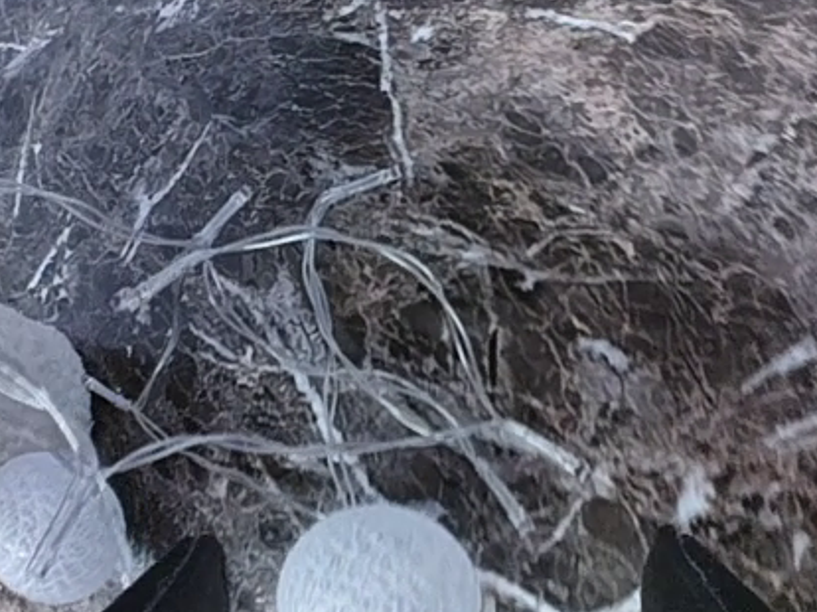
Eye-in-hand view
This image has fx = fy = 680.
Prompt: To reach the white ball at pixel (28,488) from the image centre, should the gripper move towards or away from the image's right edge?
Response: away from

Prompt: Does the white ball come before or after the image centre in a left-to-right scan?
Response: before

